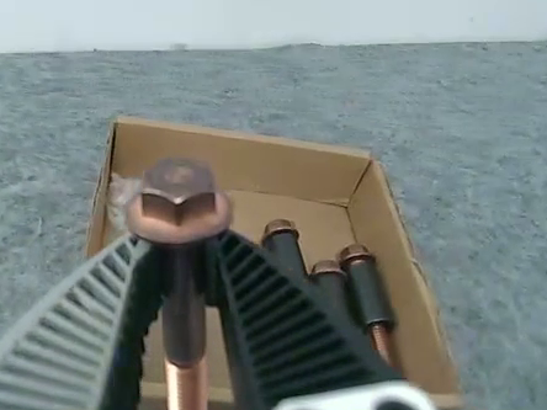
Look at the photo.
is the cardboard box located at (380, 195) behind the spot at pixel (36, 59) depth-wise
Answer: no
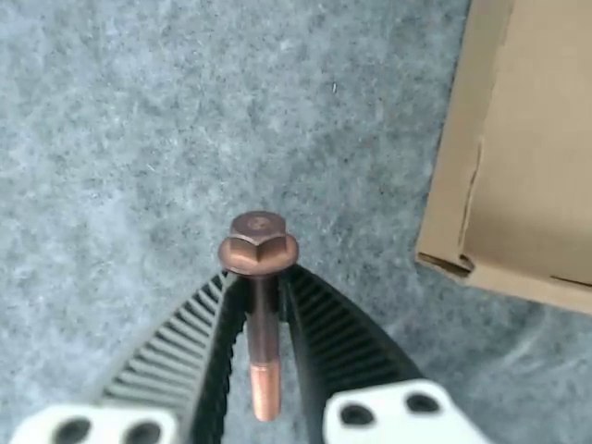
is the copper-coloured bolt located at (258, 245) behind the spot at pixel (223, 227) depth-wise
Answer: no
